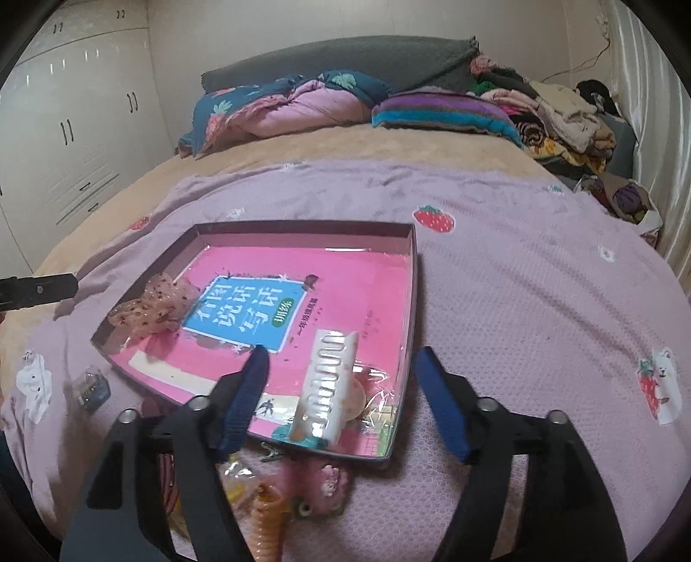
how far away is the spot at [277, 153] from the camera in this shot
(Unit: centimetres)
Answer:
76.9
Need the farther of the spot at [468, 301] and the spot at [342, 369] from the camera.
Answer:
spot at [468, 301]
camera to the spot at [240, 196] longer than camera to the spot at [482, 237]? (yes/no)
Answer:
Yes.
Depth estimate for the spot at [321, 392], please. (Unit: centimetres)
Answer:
13.7
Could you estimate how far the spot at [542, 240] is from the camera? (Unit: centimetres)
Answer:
27.1
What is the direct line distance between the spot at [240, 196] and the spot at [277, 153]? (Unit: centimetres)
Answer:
41.0
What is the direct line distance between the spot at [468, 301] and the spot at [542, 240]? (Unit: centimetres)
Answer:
17.4
